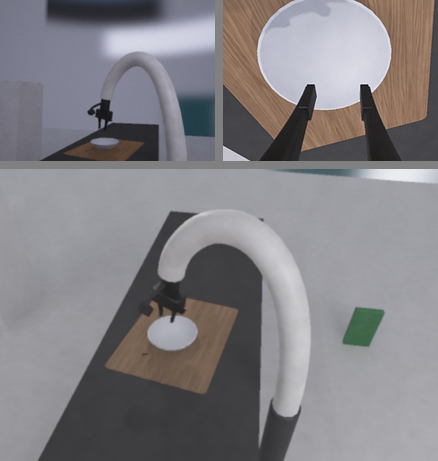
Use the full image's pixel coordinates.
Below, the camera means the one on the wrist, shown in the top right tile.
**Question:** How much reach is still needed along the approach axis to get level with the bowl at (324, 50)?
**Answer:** 10.5 cm

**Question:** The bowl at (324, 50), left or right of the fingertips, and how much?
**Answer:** 2.7 cm left

